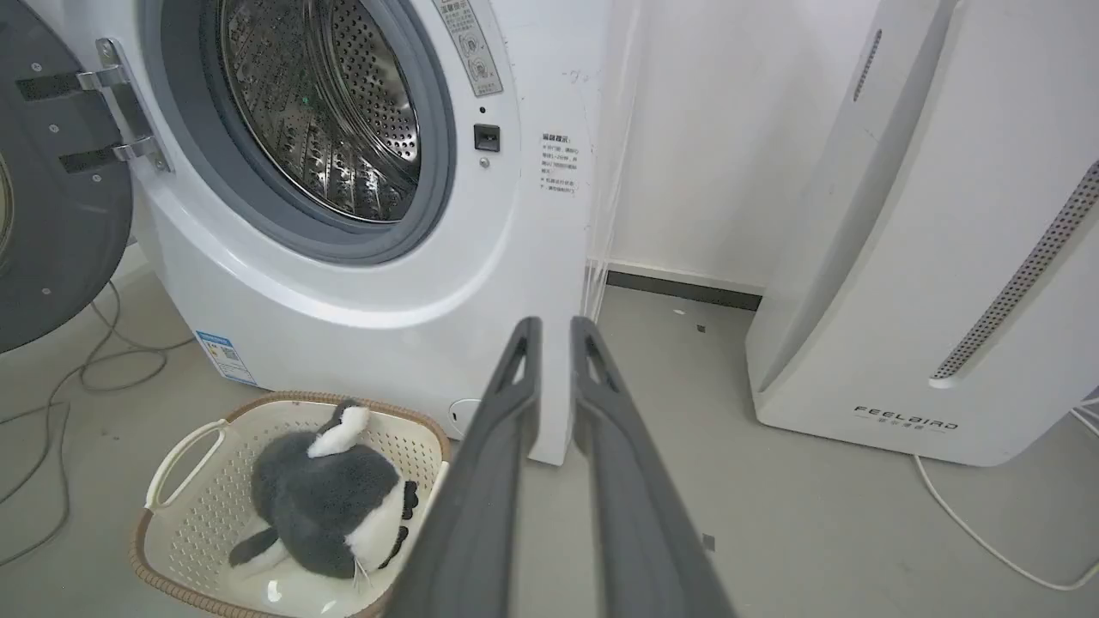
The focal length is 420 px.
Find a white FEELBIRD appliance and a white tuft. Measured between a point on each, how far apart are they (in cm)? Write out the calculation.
White FEELBIRD appliance: at (925, 331), depth ~ 50.8 cm
White tuft: at (337, 439), depth ~ 51.5 cm
Difference in the image plane ~ 73.5 cm
Depth difference = 51.5 - 50.8 = 0.7 cm
Total distance = sqrt(difference in the image plane**2 + depth difference**2) = sqrt(73.5**2 + 0.7**2) = 73.5 cm
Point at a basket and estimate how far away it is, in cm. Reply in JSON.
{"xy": [196, 522], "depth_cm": 46.9}
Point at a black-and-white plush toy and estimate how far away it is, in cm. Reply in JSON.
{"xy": [333, 496], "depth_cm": 47.1}
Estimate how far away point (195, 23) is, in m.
0.416
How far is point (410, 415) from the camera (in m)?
0.523
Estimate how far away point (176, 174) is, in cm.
48.5
